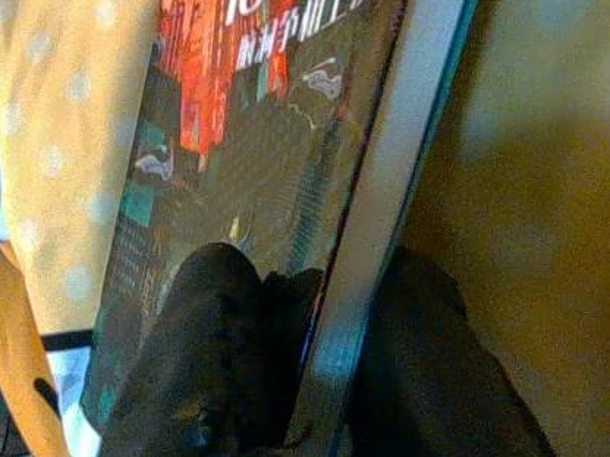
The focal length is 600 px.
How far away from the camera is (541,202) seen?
0.091m

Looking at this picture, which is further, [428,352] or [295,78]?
[295,78]

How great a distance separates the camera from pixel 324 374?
72mm

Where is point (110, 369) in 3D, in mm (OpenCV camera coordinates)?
(-62, 45, 187)

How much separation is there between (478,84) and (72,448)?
189 mm

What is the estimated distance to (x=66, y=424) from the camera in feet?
0.683

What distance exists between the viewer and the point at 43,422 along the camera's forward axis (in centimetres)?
24.3

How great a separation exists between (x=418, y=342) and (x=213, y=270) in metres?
0.027

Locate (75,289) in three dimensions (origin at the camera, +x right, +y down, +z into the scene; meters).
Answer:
(-0.080, 0.021, 0.201)

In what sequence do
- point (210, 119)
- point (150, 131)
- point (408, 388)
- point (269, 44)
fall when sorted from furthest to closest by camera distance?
point (150, 131) > point (210, 119) > point (269, 44) > point (408, 388)

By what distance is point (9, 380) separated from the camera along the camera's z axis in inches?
9.76

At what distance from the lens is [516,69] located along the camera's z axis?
0.090 m

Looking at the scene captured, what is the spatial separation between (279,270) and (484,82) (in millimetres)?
42

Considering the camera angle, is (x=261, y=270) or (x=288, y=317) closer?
(x=288, y=317)

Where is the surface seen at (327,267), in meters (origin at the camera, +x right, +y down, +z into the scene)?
(0.003, 0.005, 0.076)

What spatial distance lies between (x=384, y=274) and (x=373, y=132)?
0.017 m

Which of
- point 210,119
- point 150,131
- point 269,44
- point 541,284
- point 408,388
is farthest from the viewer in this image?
point 150,131

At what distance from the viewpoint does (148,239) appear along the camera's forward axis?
0.558 feet

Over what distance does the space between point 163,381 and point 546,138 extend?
0.208 ft

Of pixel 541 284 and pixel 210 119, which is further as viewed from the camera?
pixel 210 119

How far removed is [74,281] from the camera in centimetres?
20.0

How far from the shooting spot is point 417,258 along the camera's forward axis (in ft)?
0.262

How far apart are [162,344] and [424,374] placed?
30 millimetres
